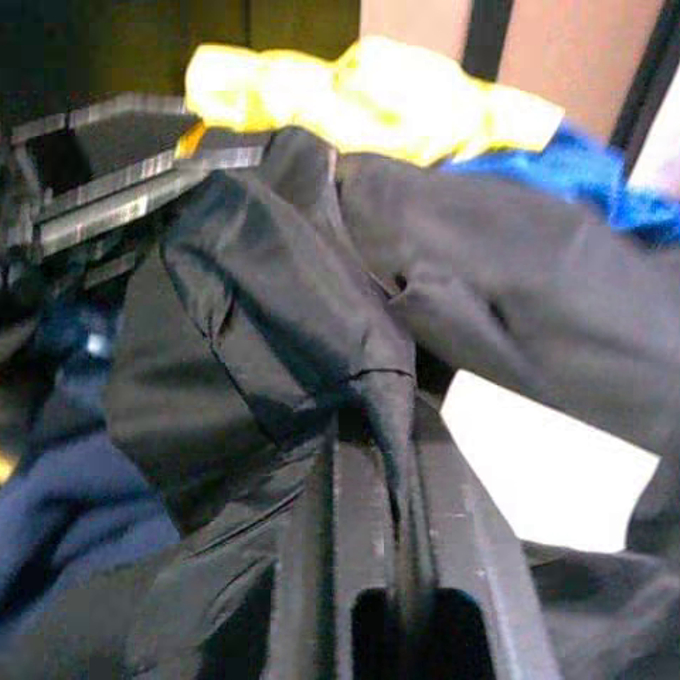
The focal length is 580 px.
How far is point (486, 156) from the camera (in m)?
0.303
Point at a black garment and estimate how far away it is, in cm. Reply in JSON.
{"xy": [279, 312], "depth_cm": 12.0}
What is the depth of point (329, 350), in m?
0.105
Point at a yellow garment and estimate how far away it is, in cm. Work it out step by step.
Location: (395, 99)
Edges: (189, 65), (556, 127)
Span in pixels = √((556 - 189)² + (127 - 65)²) = 372 px
Real span ≈ 21.0 cm
Depth = focal length × real span / span in pixels = 580 × 21.0 / 372 = 32.7 cm
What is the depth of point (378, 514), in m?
0.072
